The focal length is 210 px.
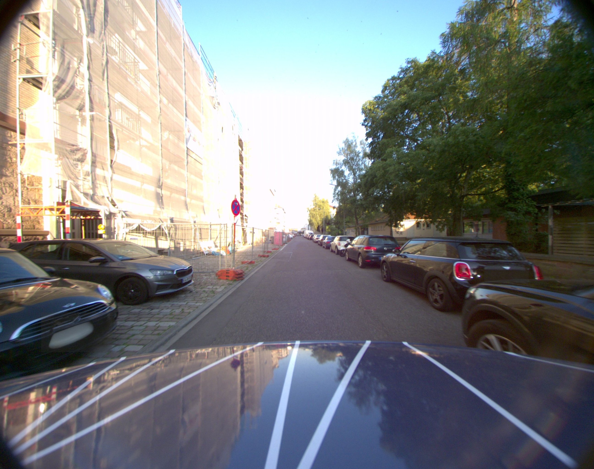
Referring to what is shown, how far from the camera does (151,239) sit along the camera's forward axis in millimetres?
12429

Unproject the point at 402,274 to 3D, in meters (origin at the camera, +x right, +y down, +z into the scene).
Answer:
(2.65, 0.96, 5.31)

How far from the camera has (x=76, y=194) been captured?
329 inches

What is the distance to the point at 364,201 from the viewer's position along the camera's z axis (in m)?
17.5

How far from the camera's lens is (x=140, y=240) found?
11577 millimetres

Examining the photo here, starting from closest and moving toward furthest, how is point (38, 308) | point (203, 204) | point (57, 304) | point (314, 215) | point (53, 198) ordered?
1. point (38, 308)
2. point (57, 304)
3. point (53, 198)
4. point (203, 204)
5. point (314, 215)

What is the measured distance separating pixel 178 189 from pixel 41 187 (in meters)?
6.00

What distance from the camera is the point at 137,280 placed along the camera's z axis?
4.47 m

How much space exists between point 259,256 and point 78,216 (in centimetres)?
926

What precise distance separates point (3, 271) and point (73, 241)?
21.5ft

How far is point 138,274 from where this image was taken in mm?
4584

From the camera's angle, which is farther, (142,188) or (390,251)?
(142,188)

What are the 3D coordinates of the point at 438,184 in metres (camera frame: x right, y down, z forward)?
(8.16, -3.05, 12.10)

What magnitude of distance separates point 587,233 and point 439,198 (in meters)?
5.86

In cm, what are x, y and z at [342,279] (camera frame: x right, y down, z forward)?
(158, 152, 749)

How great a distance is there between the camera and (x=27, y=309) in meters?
2.39

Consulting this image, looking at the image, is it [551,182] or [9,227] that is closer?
[9,227]

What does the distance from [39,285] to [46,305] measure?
96cm

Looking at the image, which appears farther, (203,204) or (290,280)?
(203,204)

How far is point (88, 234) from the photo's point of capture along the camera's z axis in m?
10.2

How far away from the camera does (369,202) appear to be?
14790 mm

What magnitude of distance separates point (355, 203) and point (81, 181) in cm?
1715

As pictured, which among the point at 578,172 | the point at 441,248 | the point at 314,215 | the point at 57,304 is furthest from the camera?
the point at 314,215
